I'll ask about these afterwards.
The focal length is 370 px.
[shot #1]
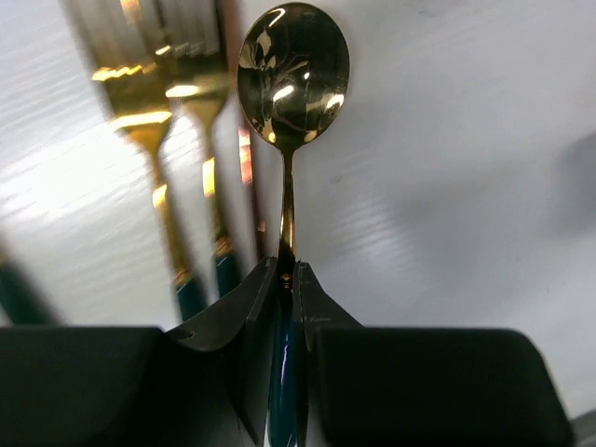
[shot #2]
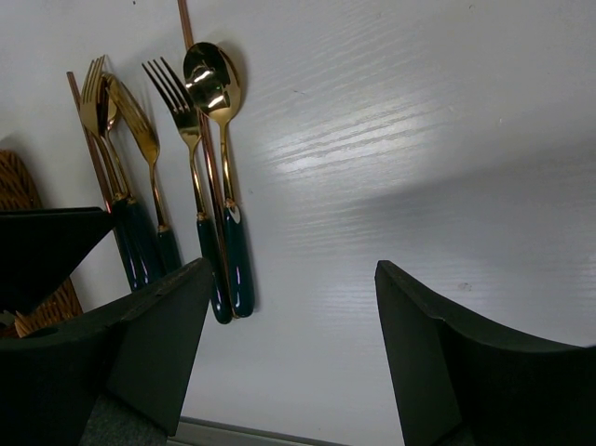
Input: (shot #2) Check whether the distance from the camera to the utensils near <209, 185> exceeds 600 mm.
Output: No.
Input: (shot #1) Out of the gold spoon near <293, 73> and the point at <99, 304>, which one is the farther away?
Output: The point at <99, 304>.
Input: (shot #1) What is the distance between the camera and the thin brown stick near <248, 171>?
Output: Approximately 149 mm.
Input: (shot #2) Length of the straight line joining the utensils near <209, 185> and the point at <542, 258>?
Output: Approximately 201 mm.
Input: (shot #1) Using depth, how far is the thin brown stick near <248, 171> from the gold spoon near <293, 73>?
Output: Approximately 41 mm.
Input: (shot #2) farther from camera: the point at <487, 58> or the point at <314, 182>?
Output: The point at <314, 182>.
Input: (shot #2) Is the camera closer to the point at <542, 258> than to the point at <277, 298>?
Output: Yes.
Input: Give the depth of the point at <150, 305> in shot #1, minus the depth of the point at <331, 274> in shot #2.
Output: -70 mm.
